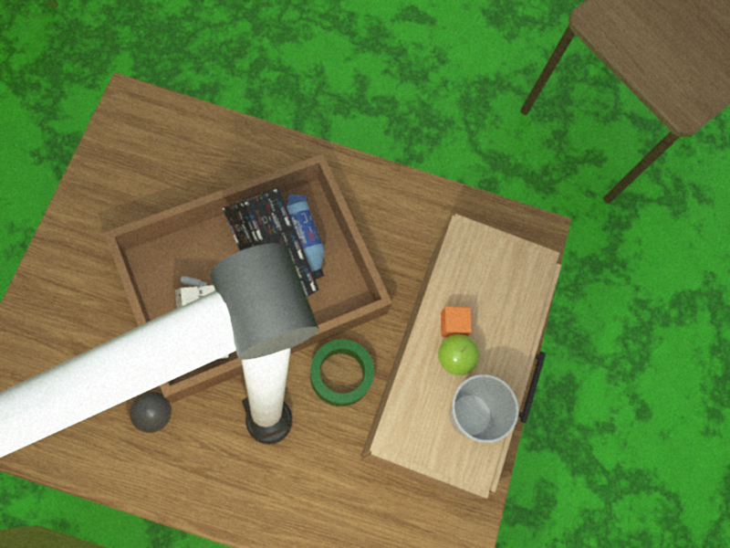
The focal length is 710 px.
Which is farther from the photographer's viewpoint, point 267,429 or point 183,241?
point 183,241

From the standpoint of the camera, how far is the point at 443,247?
1137 mm

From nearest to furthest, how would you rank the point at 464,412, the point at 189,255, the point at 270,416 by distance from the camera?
the point at 270,416
the point at 464,412
the point at 189,255

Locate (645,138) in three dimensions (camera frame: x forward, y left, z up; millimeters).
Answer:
(2268, -893, 431)

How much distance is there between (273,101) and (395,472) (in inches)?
53.58

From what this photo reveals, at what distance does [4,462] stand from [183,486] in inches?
11.43

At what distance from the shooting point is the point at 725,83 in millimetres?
1802

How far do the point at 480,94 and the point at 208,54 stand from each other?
86.3 centimetres

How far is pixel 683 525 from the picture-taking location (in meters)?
1.92

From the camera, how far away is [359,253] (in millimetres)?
1244

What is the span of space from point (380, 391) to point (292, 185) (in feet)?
1.34

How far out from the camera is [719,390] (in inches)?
80.42

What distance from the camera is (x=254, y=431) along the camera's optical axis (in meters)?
1.07

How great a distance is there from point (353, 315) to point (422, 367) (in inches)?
6.85

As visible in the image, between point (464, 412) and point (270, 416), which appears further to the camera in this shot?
point (464, 412)

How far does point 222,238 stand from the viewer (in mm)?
1291

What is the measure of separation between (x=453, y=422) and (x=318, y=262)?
37.3cm

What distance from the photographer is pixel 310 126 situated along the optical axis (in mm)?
2179

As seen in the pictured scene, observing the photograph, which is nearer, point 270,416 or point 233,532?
point 270,416

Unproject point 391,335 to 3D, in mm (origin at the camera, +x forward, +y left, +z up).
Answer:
(1268, -48, -110)

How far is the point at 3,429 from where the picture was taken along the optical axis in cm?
51.7

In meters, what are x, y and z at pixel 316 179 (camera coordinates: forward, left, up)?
(1.337, 0.092, 0.177)

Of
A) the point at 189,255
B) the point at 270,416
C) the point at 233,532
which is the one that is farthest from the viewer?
the point at 189,255
